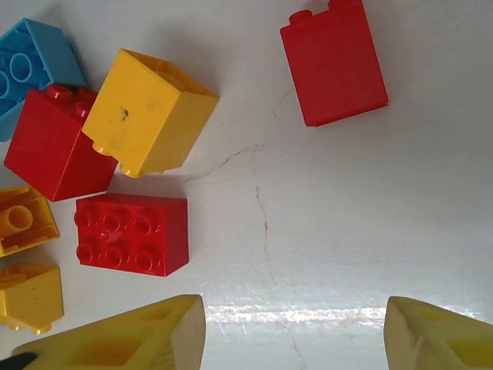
**Question:** Judged from the camera's view, is the sentence 'the blue brick @ [33, 56] is not on the gripper's left' true or false?
**Answer:** False

**Question:** Is the blue brick @ [33, 56] more or less of a hazard to an arm working on the right side of the view than to one on the left?
**Answer:** Less

